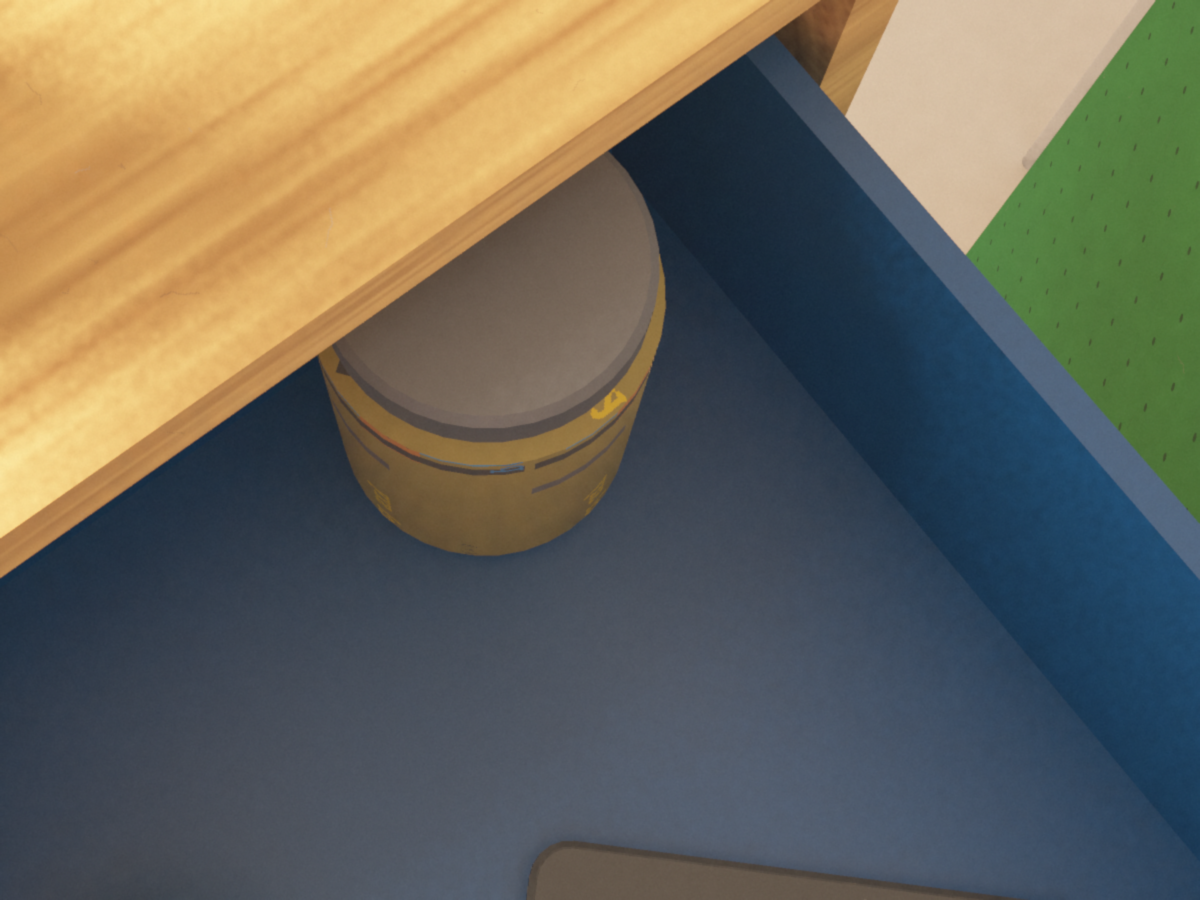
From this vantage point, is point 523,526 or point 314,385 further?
point 314,385

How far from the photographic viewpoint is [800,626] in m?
0.458

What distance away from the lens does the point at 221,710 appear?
1.452 ft

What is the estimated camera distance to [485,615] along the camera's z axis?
45.3 cm

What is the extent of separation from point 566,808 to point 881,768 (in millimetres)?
83

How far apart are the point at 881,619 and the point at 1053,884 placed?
80mm

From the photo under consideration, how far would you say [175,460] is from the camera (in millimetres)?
455

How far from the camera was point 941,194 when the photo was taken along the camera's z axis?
1.910 metres

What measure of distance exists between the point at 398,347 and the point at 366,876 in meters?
0.158

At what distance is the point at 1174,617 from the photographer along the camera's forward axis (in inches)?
14.63

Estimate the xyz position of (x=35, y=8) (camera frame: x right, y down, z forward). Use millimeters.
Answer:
(-103, -80, 315)

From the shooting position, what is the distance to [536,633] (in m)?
0.453

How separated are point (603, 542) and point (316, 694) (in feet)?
0.278

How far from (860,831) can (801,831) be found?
15 millimetres

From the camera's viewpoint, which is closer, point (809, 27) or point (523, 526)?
point (809, 27)

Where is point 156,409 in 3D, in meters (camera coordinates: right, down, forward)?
(-0.076, -0.007, 0.297)

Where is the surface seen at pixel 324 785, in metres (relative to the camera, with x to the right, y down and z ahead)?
(-0.070, 0.085, 0.440)

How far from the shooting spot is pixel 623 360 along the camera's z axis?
1.139ft

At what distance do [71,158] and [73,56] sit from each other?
0.020 m

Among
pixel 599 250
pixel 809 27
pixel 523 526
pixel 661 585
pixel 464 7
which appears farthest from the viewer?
pixel 661 585

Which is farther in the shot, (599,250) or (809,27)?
(809,27)

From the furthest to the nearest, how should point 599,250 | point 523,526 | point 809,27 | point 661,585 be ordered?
point 661,585 > point 523,526 > point 809,27 > point 599,250

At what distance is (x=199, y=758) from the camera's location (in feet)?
1.441
